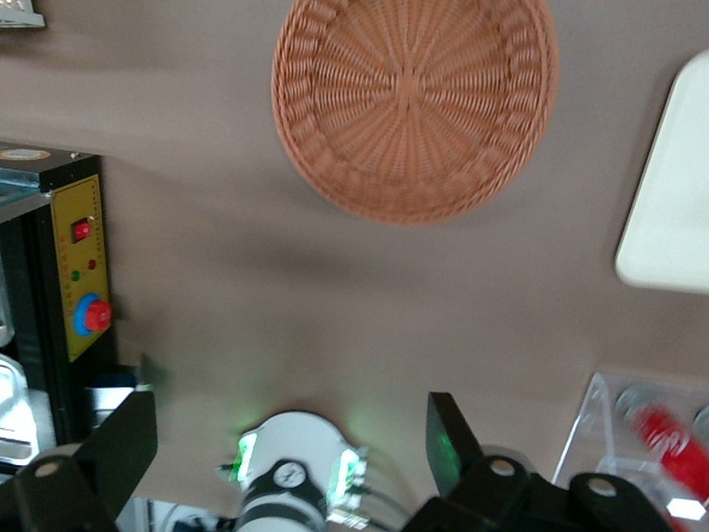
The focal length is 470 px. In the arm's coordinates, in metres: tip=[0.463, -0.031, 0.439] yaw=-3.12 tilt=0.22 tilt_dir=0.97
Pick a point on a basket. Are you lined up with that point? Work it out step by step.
Basket: pixel (415, 65)
Spot straight below the gripper: (362, 176)
Error right in the picture ≈ 0.057 m
Error up in the picture ≈ 0.125 m
Picture right, in the arm's axes = (cos(yaw), sin(yaw)) = (cos(-3.12), sin(-3.12)) = (-1.000, -0.022)
Picture up, in the arm's axes = (-sin(yaw), cos(yaw)) = (0.022, -1.000)
Move = error right · picture right + error up · picture up = 0.057 · (-1.000, -0.022) + 0.125 · (0.022, -1.000) = (-0.054, -0.126) m
New position = tip + move = (0.463, -0.031) + (-0.054, -0.126) = (0.409, -0.157) m
Length of the move = √((-0.054)² + (-0.126)²) = 0.137 m
Lined up (within 0.02 m)? 0.137 ≥ 0.02, so no
